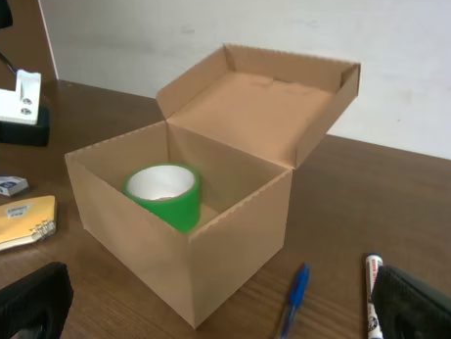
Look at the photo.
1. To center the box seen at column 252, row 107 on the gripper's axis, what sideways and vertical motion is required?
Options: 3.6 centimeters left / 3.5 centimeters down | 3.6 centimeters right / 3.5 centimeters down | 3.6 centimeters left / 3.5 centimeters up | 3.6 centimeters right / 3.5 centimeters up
3.6 centimeters right / 3.5 centimeters down
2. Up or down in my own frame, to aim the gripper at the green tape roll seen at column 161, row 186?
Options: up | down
down
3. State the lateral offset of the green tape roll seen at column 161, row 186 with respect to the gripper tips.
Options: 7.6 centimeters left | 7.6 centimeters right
7.6 centimeters left
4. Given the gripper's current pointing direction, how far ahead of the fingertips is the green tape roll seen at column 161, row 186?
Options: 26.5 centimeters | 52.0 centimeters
26.5 centimeters
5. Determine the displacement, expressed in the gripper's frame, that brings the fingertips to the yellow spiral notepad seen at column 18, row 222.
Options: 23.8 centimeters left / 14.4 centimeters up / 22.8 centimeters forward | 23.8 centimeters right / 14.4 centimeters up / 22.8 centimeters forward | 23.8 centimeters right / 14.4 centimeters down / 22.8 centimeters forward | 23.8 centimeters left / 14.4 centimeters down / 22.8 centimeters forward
23.8 centimeters left / 14.4 centimeters down / 22.8 centimeters forward
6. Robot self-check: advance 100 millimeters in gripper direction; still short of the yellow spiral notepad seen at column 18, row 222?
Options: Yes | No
Yes
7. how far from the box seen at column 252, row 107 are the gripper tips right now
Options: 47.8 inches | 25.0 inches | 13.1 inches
13.1 inches
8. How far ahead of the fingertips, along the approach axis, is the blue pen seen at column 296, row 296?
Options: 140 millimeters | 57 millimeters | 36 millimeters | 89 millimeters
140 millimeters
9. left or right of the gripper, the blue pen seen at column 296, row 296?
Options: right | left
right
